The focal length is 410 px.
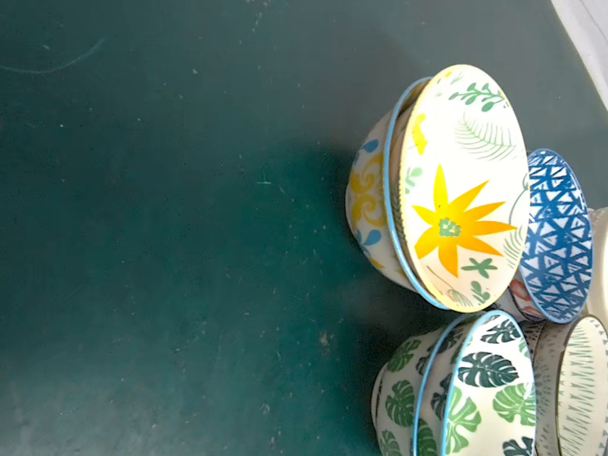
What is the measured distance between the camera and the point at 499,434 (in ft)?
0.86

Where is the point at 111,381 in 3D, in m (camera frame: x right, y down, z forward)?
(-0.076, 0.056, 0.151)

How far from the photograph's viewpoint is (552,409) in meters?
0.27

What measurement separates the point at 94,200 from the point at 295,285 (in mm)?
107

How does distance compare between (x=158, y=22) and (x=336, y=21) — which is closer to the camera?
(x=158, y=22)

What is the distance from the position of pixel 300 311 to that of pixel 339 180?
0.08 m

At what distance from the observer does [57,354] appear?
139mm

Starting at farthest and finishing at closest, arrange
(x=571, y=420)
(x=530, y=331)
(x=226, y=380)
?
1. (x=571, y=420)
2. (x=530, y=331)
3. (x=226, y=380)

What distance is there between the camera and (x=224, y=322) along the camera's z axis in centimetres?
18.8

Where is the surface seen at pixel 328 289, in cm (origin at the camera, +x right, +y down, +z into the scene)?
(1.3, 3.4, 23.6)

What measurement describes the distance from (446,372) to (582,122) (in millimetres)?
549

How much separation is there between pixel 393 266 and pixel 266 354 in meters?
0.08

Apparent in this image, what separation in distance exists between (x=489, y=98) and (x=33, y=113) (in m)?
0.22

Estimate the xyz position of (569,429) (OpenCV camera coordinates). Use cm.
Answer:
(21.2, 15.3, 33.0)

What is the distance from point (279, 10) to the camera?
230 mm

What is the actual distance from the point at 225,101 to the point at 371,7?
0.456ft

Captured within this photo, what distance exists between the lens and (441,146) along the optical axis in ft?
0.86

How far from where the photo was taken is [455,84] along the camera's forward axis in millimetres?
227

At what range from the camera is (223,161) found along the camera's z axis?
0.20 m

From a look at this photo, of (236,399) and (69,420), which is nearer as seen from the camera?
(69,420)

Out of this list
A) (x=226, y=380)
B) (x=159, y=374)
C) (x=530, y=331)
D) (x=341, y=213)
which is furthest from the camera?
(x=530, y=331)

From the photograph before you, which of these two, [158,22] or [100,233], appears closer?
[100,233]

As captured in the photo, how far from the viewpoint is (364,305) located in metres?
0.26
